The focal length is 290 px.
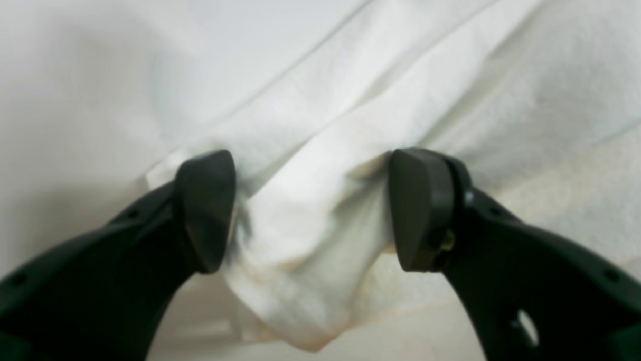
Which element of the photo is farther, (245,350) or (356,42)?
(245,350)

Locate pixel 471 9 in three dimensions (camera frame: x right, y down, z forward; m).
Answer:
(0.059, -0.067, 0.113)

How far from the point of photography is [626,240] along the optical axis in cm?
11.7

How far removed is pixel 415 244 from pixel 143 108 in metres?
0.16

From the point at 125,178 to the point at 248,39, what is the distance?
0.11 m

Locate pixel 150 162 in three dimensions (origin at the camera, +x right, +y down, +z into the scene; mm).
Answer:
(-98, -10, 165)

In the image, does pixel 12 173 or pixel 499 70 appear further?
pixel 12 173

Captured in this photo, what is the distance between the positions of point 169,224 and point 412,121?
0.326 feet

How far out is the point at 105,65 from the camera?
0.16 metres

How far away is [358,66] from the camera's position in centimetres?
12.5

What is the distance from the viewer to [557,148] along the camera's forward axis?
117 millimetres

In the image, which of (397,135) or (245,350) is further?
(245,350)

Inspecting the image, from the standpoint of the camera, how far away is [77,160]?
0.18 metres

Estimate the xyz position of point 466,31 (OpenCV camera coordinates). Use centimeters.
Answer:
(5.8, -5.9, 11.4)

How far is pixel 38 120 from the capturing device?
17.7cm

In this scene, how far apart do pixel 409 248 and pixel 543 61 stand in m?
0.09

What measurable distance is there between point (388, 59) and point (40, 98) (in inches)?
8.11

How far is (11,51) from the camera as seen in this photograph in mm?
170

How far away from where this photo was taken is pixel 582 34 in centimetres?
10.7

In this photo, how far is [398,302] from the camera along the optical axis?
0.14m

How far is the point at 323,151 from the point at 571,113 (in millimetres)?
99
